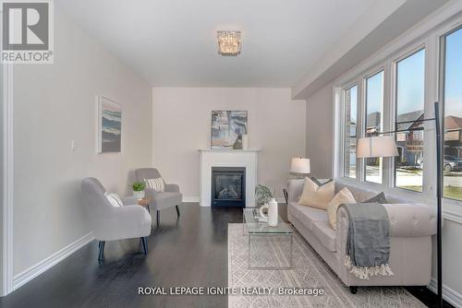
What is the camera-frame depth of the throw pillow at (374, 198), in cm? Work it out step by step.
Edge pixels: (361, 202), (384, 192)
True span across the view ≈ 24.5 cm
Span in pixels = √((384 - 361)² + (202 - 192)²) = 25 px
Focal length ≈ 260 px
Distance from the camera = focal length × true span / span in pixels = 260 × 24.5 / 25 = 254.8 cm
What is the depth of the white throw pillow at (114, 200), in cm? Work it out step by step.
Edge pixels: (104, 193), (122, 206)
True span across the view ≈ 26.4 cm
Span in pixels = √((122 - 104)² + (206 - 193)²) = 22 px
Distance from the camera = focal length × true span / span in pixels = 260 × 26.4 / 22 = 312.0 cm
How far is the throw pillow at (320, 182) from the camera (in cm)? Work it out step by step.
Edge pixels: (310, 178), (333, 180)
True span across the view ≈ 35.3 cm
Span in pixels = √((333 - 310)² + (180 - 178)²) = 23 px
Distance from the camera = focal length × true span / span in pixels = 260 × 35.3 / 23 = 399.0 cm
